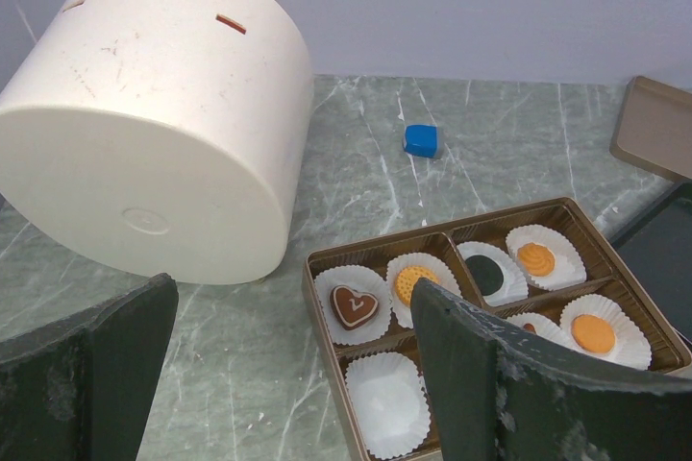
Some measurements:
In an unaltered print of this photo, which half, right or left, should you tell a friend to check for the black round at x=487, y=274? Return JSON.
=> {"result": "right"}
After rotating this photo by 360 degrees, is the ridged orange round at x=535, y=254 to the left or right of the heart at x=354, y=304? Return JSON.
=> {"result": "right"}
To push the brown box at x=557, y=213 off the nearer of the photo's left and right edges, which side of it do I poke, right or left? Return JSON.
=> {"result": "left"}
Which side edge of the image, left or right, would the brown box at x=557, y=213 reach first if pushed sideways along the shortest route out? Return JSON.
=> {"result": "right"}
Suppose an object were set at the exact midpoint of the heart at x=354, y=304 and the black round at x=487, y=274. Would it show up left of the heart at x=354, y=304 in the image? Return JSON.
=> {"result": "no"}
